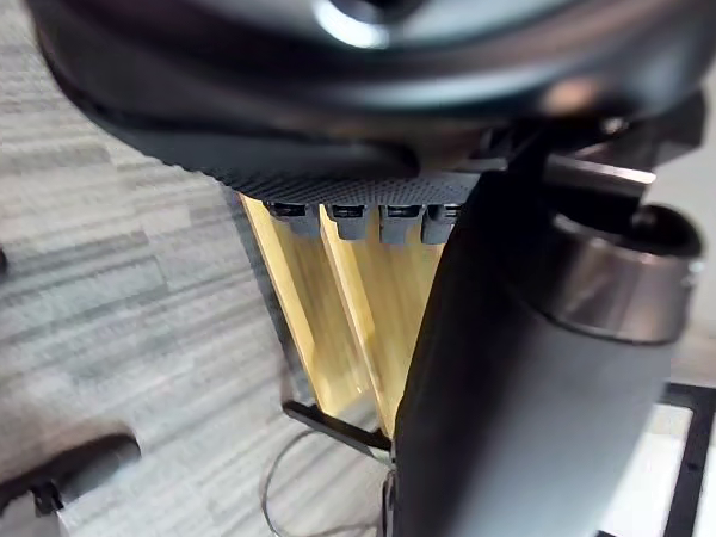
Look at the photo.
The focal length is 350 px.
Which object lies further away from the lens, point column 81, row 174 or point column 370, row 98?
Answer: Point column 81, row 174
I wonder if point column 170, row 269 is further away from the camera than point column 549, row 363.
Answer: Yes
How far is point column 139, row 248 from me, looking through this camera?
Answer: 57.1 centimetres
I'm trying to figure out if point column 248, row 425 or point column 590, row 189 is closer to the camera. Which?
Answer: Point column 590, row 189
